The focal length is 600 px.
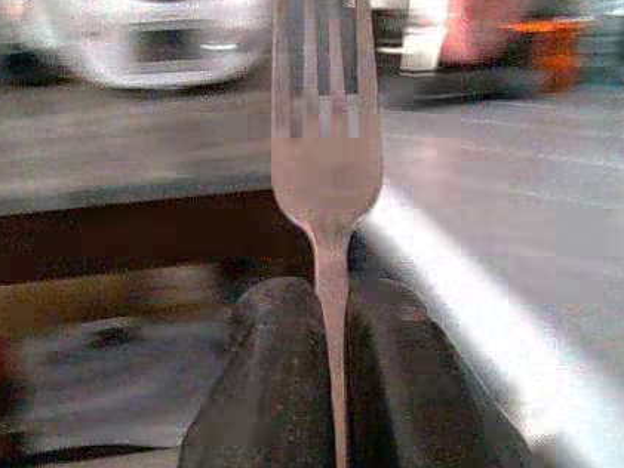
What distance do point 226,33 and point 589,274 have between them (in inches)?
25.62

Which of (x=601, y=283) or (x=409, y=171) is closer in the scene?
(x=601, y=283)

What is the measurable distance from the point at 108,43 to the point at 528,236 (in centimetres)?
65.6

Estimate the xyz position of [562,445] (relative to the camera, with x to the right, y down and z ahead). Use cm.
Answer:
(9.2, 7.8, 22.4)

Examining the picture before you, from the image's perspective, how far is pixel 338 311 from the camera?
0.331 ft

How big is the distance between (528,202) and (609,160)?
0.15 metres

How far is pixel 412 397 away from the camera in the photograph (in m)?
0.06

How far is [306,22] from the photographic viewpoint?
0.13m

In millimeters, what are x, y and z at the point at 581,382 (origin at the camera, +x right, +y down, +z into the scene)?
(109, 61, 249)

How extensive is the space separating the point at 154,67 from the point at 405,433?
834mm

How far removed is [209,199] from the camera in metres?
0.52

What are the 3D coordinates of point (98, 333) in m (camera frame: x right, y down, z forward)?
(-0.370, 0.173, 1.011)

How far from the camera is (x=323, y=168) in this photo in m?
0.12

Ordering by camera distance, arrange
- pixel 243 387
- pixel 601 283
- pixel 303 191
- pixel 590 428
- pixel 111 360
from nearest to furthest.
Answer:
pixel 243 387 < pixel 303 191 < pixel 590 428 < pixel 601 283 < pixel 111 360

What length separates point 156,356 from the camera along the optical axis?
98.8 centimetres

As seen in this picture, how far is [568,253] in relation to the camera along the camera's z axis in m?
0.37

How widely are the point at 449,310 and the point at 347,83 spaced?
20.8cm

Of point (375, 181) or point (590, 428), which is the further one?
point (590, 428)

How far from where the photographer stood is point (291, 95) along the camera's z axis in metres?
0.13

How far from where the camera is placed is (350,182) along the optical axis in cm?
12.0

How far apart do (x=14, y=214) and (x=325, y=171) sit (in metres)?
0.44

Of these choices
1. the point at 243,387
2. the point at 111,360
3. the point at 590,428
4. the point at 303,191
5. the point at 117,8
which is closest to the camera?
the point at 243,387

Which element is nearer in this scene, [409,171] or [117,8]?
[409,171]
